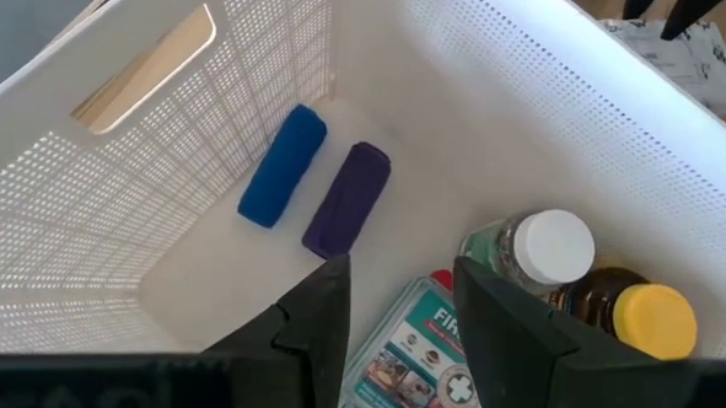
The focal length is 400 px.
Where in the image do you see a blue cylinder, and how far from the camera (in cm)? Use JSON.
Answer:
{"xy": [281, 165], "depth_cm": 34.3}

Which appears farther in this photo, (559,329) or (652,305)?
(652,305)

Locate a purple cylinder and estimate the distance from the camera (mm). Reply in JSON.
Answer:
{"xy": [347, 198], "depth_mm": 342}

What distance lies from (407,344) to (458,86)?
0.623ft

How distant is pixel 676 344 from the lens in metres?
0.233

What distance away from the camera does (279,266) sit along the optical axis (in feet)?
1.155

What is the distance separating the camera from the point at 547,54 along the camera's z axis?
0.194 metres

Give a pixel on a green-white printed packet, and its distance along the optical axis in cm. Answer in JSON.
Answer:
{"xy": [414, 359], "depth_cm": 29.9}

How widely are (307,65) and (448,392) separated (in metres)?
0.277

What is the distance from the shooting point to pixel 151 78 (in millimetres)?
381

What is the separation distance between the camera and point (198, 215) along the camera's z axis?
0.344 meters

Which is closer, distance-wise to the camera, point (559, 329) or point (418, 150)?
point (559, 329)

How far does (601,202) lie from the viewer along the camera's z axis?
24.6 centimetres

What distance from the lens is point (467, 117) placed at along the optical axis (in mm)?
269

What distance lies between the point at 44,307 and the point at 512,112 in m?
0.304

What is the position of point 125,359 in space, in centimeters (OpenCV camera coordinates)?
(-2.1, 1.4, 3.5)

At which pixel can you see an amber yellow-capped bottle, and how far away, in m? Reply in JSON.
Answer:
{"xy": [645, 321], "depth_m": 0.236}

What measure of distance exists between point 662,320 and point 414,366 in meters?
0.165

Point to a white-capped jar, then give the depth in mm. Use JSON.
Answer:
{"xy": [552, 248], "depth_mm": 259}

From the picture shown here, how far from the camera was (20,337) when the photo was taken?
0.210 metres

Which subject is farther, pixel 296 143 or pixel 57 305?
pixel 296 143

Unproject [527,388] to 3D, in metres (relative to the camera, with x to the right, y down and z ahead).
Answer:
(0.028, 0.032, 0.067)
